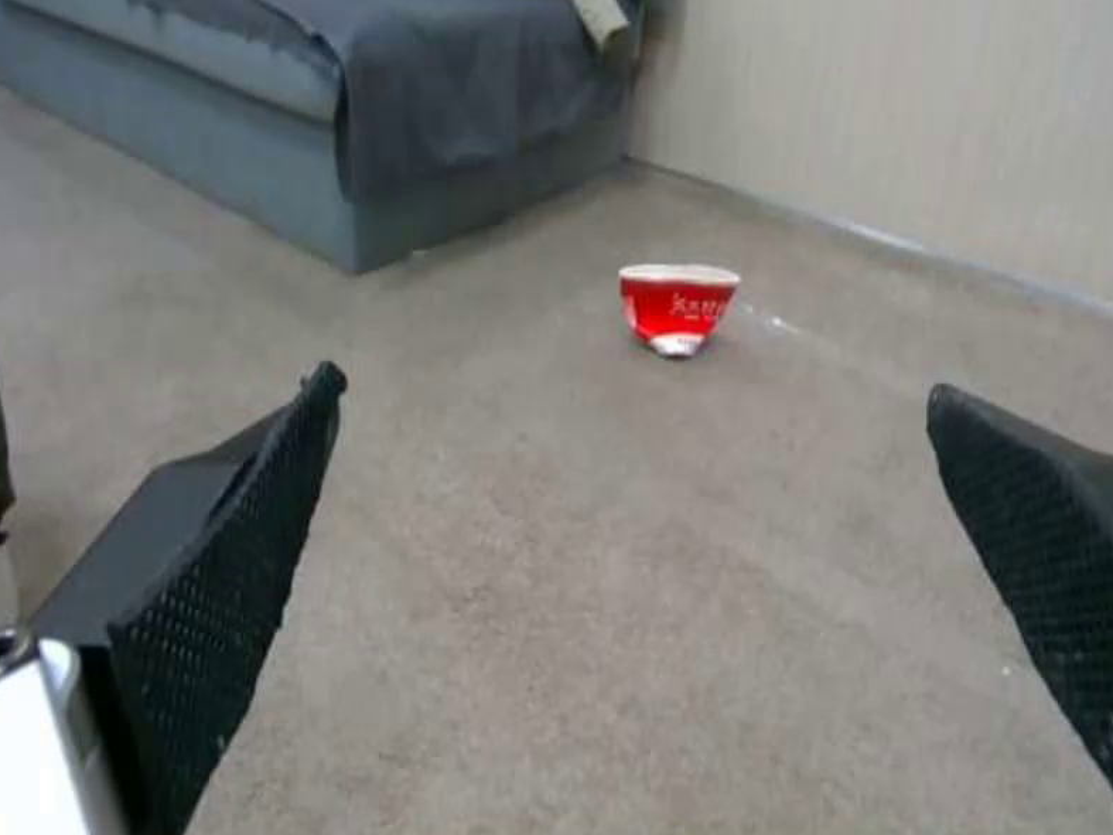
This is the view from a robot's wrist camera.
Give me the longest visible dimension of the red cup at (679, 306).
It's 13.7 centimeters long.
Distance of the red cup at (679, 306) from the lens?
That's 90.3 centimeters.
